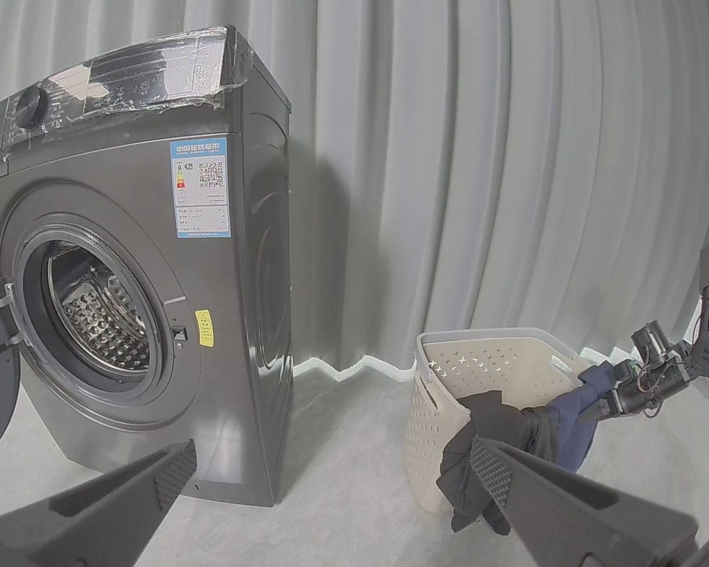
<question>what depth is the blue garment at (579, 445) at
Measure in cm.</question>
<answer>45.4 cm</answer>
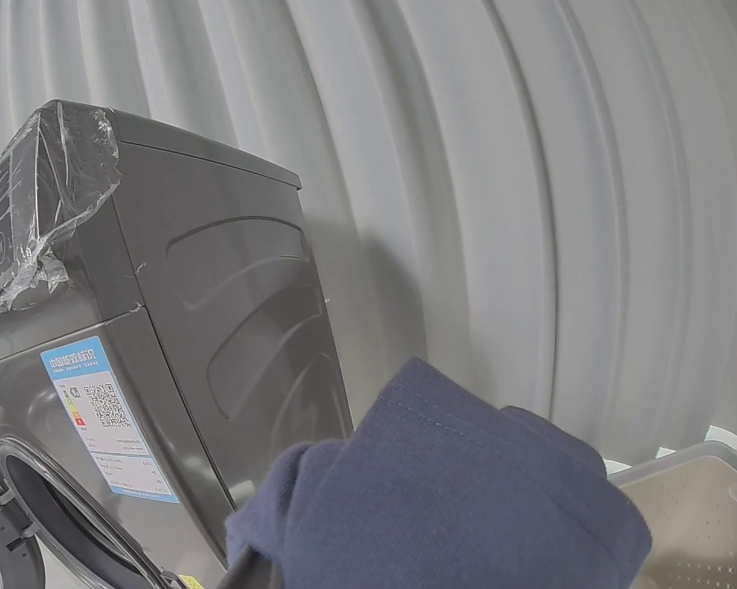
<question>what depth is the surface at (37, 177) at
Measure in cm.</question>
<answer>9.4 cm</answer>
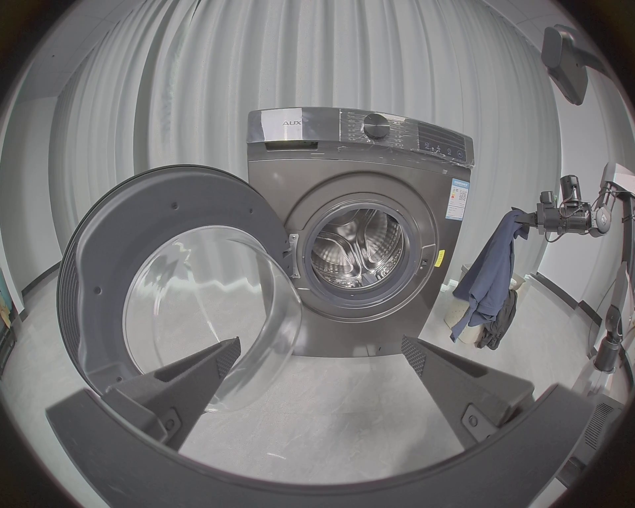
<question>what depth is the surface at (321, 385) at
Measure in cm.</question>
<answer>54.8 cm</answer>
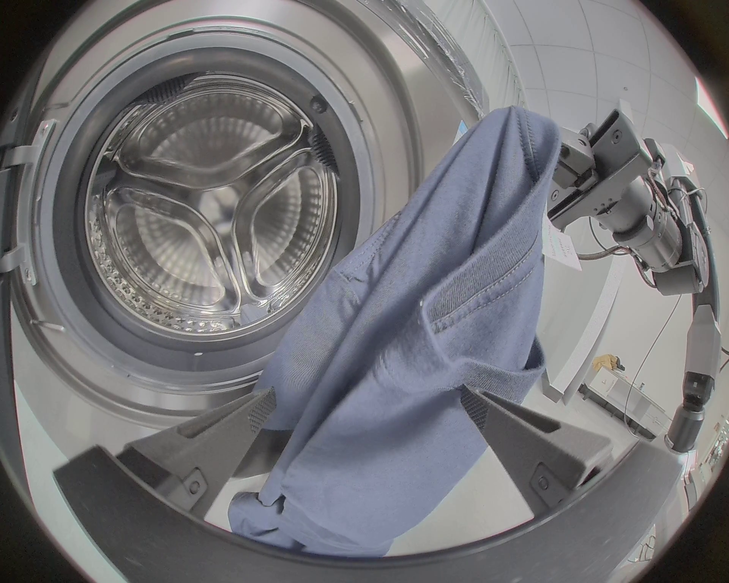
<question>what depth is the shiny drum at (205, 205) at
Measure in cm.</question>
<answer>30.2 cm</answer>
